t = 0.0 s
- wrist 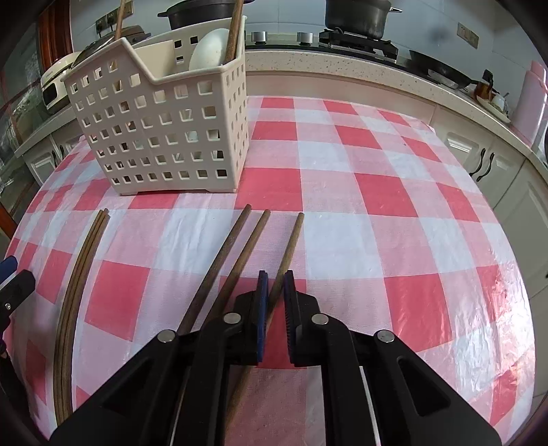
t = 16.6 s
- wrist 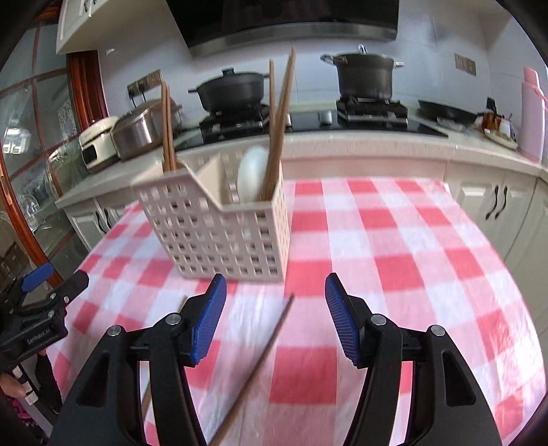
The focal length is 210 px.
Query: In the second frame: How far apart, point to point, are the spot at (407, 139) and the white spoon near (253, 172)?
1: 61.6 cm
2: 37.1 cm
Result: 2
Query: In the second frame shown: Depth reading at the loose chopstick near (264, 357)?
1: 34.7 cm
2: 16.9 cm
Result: 2
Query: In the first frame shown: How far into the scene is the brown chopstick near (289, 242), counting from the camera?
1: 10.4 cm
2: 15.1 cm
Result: 2
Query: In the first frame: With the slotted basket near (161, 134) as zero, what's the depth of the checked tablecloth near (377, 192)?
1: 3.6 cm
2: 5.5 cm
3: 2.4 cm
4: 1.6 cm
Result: 2
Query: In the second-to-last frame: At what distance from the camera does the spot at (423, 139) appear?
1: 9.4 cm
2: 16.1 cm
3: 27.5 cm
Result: 3
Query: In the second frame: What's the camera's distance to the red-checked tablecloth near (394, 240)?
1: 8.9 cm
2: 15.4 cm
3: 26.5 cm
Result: 3
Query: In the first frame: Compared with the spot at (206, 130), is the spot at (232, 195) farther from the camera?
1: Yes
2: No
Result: 1
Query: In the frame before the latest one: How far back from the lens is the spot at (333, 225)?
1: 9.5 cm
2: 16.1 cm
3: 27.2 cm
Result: 2
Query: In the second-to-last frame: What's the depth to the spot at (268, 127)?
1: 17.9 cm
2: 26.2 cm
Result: 2
